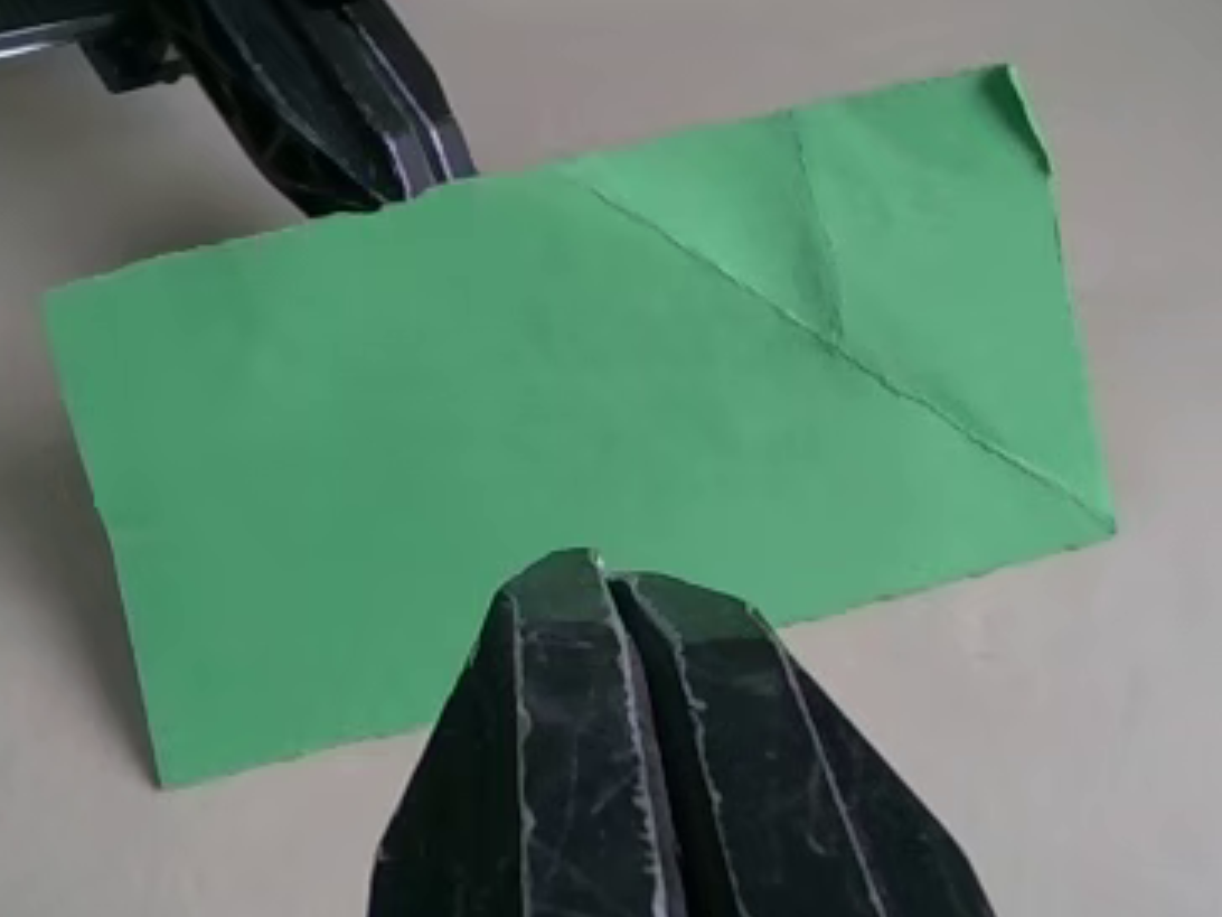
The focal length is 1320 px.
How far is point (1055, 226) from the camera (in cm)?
19.9
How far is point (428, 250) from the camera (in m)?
0.18
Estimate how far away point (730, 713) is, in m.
0.07
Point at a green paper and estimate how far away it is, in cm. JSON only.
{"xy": [767, 361], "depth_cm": 19.4}
